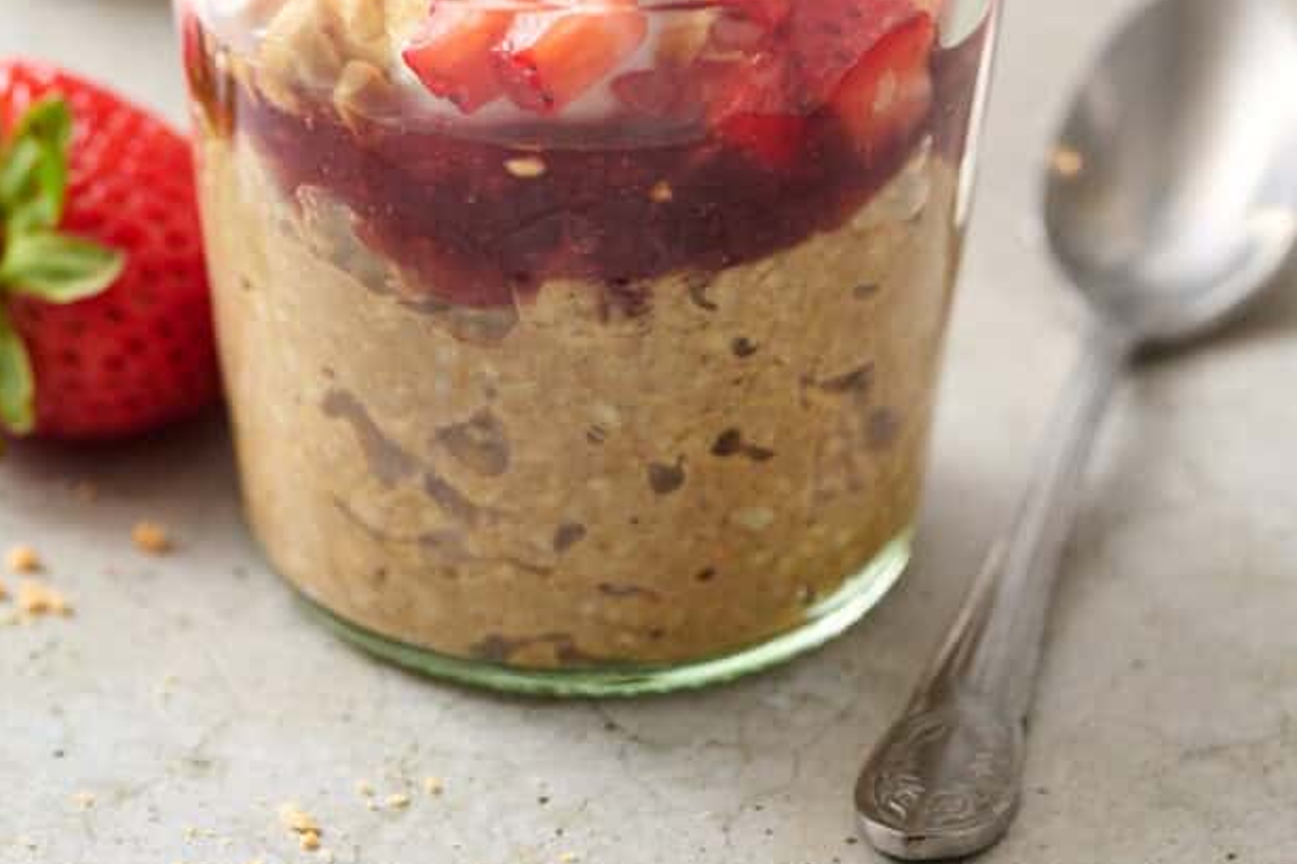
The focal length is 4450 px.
[request] Please estimate how far the spoon handle located at x=989, y=655 lies from the red jam layer located at x=579, y=184.
[reply] 7.2 centimeters.
[request] the camera and the tan oat mixture located at x=581, y=432 less than 95 centimeters apart? Reply YES or NO.
[reply] YES.
[request] Tell me how far into the scene the point at x=30, y=229 sits, measured from the camera.
[reply] 46.1 centimeters.
[request] In three-dimensional space, how far apart are the tan oat mixture located at x=581, y=432 and the glass jar located at x=634, y=231?
[reply] 2.4 centimeters.
[request] How far does the red jam layer located at x=579, y=184 lie from the point of view of this shot?
[reply] 41.2 centimeters.
[request] So how far away from us is the glass jar located at x=634, y=231 in this picture?
[reply] 41.4 centimeters.
[request] Quick one: depth of the point at x=486, y=43?
[reply] 41.0 centimeters.
